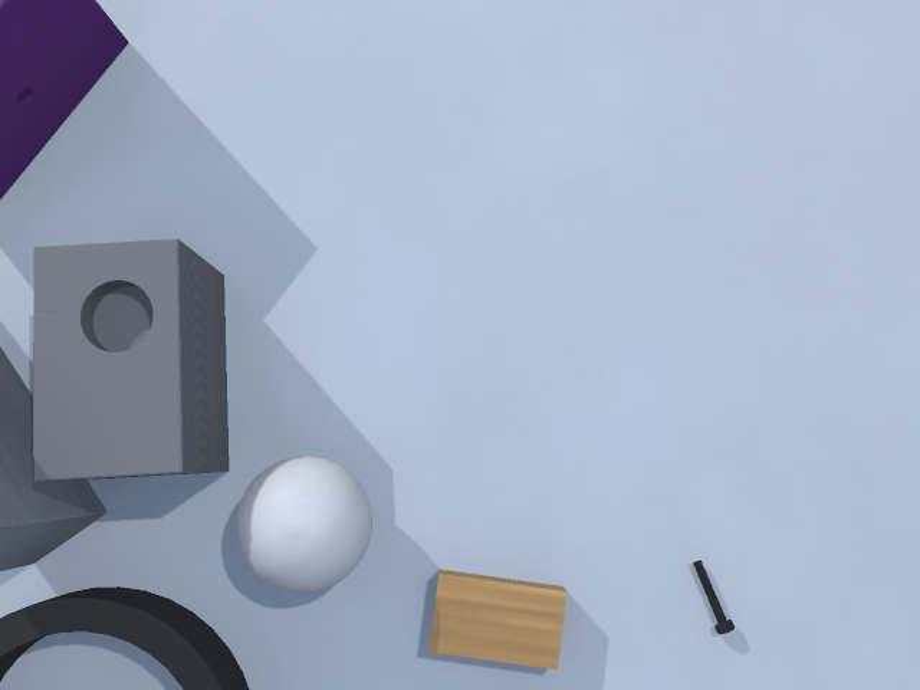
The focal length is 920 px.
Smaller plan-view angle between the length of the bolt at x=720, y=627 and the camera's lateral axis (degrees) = 68
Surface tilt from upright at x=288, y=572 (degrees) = 49
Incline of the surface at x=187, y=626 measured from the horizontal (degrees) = 90
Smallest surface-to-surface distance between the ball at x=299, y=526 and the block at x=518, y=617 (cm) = 2.3
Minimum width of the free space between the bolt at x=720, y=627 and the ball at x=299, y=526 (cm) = 10.1
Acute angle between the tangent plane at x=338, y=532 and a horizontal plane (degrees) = 39
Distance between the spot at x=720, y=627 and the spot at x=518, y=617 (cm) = 6.3
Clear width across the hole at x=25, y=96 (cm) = 0.7
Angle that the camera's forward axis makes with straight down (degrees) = 7
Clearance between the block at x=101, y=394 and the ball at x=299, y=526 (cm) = 1.2
